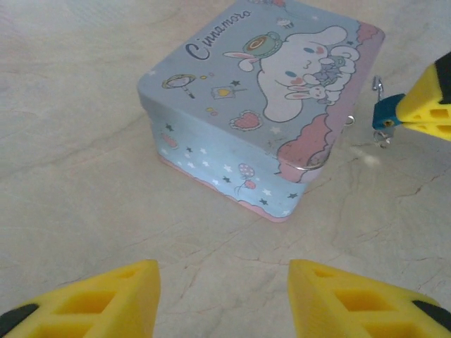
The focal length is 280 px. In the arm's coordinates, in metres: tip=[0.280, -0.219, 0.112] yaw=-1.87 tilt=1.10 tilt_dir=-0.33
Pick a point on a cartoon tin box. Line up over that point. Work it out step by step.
Cartoon tin box: pixel (249, 103)
Going straight down, the gripper lands at: (214, 320)
Offset right in the image ≈ 0.020 m
Offset up in the image ≈ 0.110 m
Image right, in the arm's axes = (cos(yaw), sin(yaw)) = (cos(-1.87), sin(-1.87)) = (-0.295, -0.956)
Image up, in the arm's axes = (-sin(yaw), cos(yaw)) = (0.956, -0.295)
Move = offset right · image right + offset up · image up = 0.020 · (-0.295, -0.956) + 0.110 · (0.956, -0.295) = (0.099, -0.052) m
Target = tip + move = (0.280, -0.219) + (0.099, -0.052) = (0.379, -0.271) m
Distance to move = √(0.099² + (-0.052)²) = 0.112 m
Lined up before the move (within 0.02 m)? 0.112 ≥ 0.02, so no
